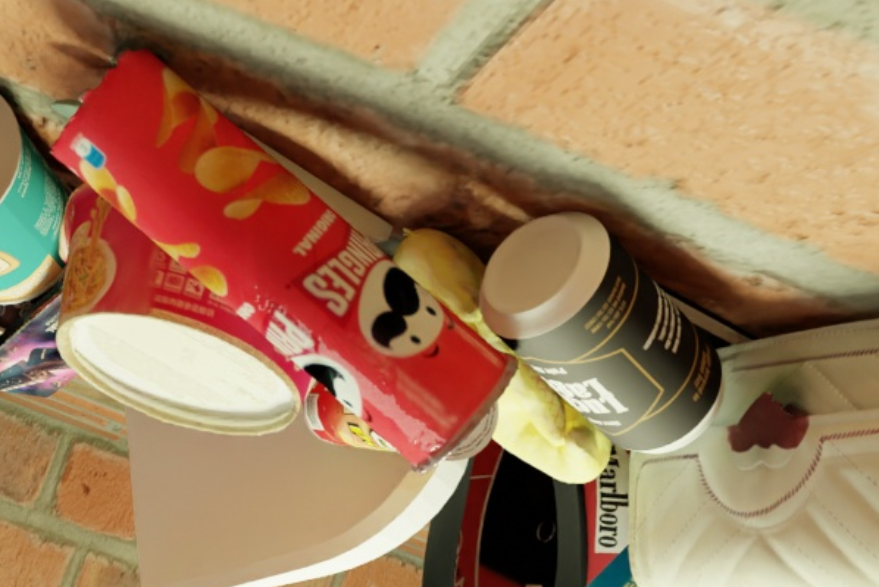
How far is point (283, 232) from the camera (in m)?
0.600
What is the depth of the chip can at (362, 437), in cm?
78.3
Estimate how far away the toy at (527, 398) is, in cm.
75.0
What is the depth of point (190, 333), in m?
0.704
